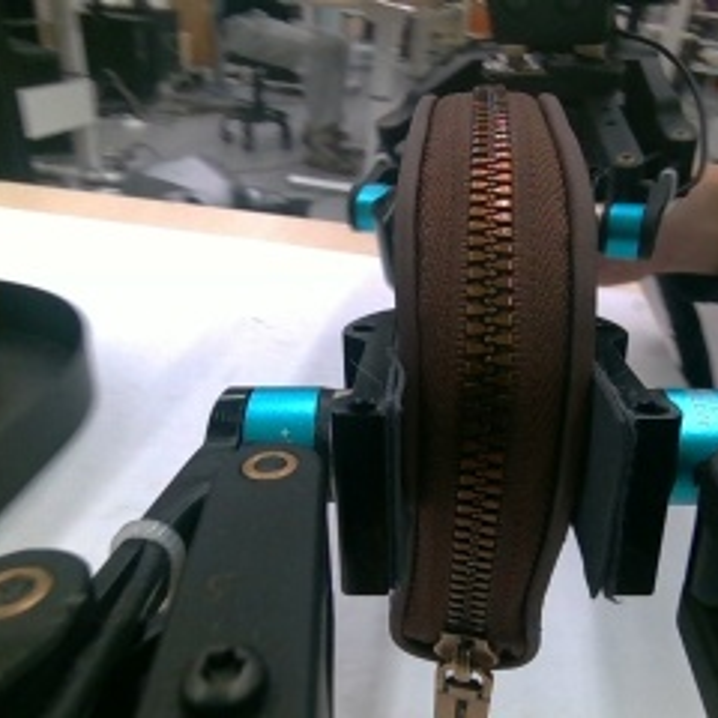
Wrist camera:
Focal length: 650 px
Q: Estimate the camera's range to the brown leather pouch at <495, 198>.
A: 8.7 cm
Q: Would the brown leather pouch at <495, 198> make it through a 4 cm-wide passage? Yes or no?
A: yes
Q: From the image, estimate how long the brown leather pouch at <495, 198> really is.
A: 8.8 cm
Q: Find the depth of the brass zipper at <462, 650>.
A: 9.9 cm
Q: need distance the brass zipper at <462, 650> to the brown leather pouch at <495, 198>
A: 6.7 cm
